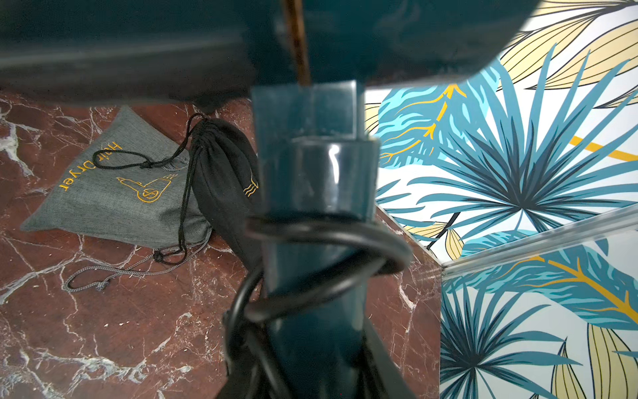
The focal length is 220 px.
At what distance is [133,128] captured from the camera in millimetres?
351

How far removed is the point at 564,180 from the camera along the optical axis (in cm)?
50.0

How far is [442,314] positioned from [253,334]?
2.673ft

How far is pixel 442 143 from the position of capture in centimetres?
55.8

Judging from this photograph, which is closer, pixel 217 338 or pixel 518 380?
pixel 217 338

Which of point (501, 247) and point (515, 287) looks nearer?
point (515, 287)

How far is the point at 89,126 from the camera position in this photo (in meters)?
0.382

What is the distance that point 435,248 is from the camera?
2.464 ft

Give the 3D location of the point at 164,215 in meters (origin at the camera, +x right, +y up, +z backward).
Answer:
(-0.204, -0.025, -0.307)

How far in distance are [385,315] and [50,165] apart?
0.668m

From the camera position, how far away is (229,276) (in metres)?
0.391

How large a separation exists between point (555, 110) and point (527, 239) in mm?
327

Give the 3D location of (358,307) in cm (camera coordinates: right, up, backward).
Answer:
(1.3, -2.9, -6.3)

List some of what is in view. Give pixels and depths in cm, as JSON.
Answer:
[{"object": "grey pouch", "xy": [114, 186], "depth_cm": 29.3}, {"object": "black pouch", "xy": [224, 173], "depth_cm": 31.1}]

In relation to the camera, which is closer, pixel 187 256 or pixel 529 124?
pixel 187 256

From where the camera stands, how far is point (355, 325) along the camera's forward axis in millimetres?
64

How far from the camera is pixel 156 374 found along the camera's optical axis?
294mm

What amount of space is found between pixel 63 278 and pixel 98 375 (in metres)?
0.122
